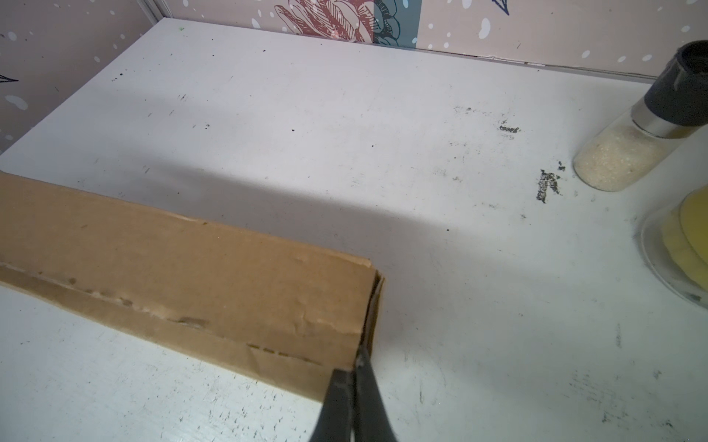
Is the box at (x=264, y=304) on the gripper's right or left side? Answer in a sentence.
To center on the box, the arm must translate left.

